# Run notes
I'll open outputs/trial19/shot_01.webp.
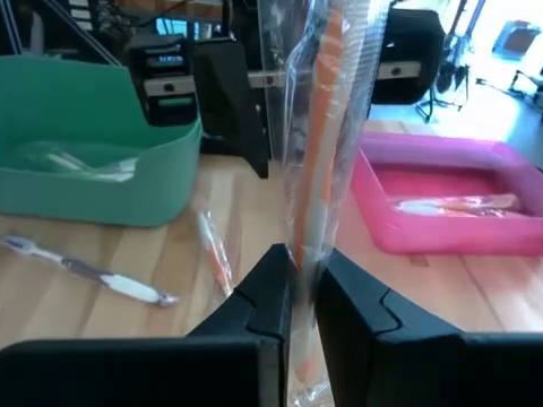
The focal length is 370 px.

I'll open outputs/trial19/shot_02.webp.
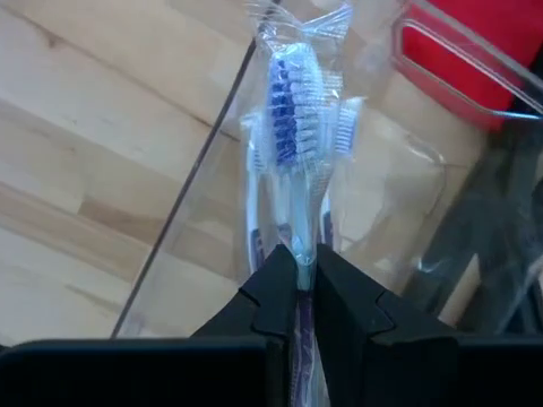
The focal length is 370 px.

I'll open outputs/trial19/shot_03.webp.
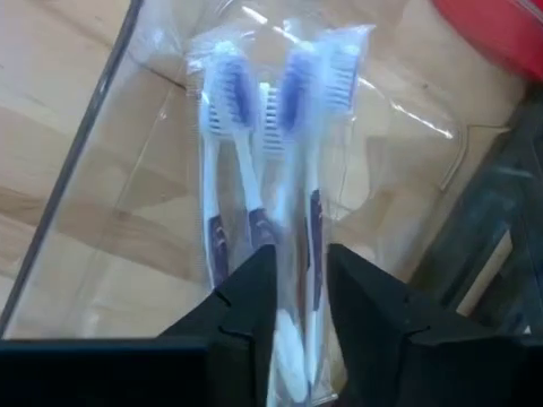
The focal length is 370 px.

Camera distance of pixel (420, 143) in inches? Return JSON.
{"estimate_in": 7.2}
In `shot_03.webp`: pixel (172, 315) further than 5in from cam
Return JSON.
{"estimate": true}
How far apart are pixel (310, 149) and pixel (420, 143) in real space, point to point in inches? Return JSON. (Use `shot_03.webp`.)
{"estimate_in": 2.7}
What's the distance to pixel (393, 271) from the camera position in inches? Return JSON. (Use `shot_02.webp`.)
{"estimate_in": 10.2}
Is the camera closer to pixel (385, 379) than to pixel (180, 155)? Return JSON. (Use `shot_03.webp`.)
{"estimate": true}
